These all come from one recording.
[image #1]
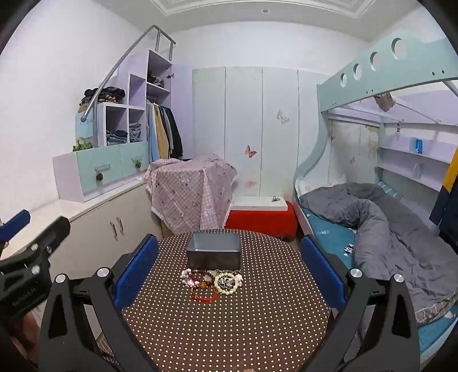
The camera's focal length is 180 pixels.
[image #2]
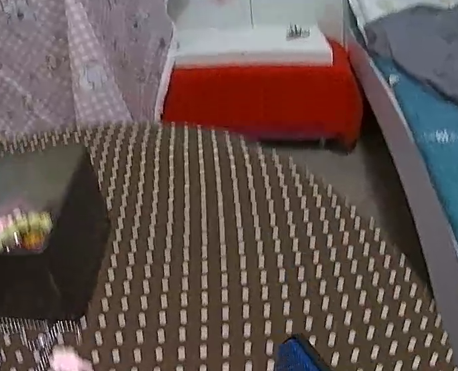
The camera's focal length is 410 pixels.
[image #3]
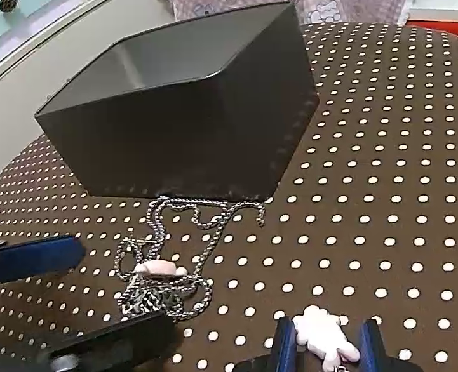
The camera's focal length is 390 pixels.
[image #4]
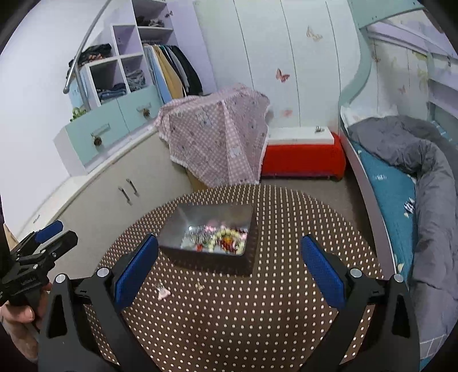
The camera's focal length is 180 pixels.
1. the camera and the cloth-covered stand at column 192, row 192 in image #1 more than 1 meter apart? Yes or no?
yes
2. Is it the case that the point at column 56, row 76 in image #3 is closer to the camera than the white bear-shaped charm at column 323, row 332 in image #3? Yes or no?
no
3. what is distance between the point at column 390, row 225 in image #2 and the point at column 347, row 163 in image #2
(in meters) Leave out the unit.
0.32
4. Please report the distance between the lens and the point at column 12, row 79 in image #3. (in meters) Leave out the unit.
0.76
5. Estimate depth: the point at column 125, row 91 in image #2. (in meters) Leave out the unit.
1.04
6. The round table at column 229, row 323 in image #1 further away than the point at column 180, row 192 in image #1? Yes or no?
no
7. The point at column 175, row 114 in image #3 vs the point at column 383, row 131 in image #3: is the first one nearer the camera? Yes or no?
yes
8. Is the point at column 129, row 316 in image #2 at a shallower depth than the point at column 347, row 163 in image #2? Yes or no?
yes
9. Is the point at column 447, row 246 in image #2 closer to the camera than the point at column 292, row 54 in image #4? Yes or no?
yes
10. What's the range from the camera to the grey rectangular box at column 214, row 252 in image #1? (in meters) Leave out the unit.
0.43
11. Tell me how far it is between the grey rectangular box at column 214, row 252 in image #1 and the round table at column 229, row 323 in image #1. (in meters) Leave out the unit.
0.19
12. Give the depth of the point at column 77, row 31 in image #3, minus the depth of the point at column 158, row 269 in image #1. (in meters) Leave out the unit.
0.44
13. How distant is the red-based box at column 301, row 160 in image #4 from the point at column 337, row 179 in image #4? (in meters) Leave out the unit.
0.40
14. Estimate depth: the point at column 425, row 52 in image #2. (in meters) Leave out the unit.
1.06
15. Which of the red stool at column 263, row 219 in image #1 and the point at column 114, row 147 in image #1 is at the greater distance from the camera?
red stool at column 263, row 219 in image #1
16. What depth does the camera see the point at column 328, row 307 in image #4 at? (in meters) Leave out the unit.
0.17
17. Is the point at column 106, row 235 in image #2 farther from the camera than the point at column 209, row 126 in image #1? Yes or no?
no
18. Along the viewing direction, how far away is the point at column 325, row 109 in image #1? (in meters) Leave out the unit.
1.44
